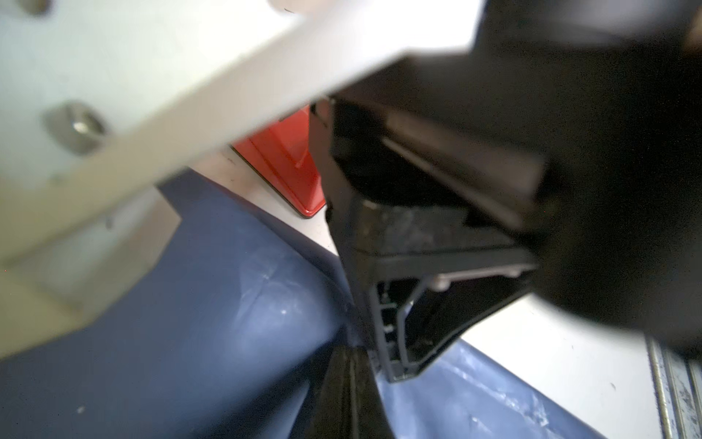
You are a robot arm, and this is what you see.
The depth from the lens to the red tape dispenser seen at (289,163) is 15.7 centimeters.
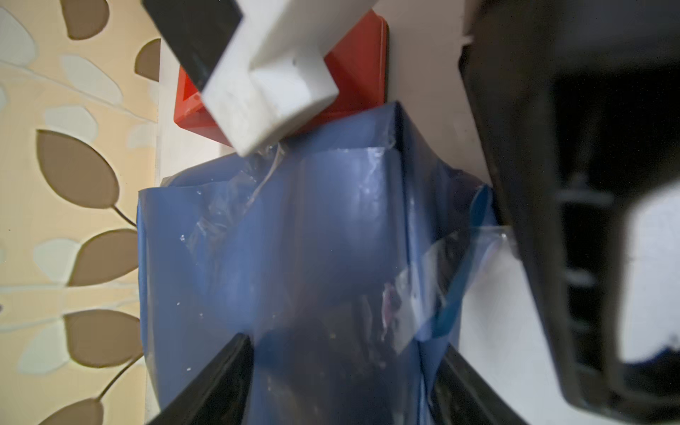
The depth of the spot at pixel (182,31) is 6.5 centimeters.
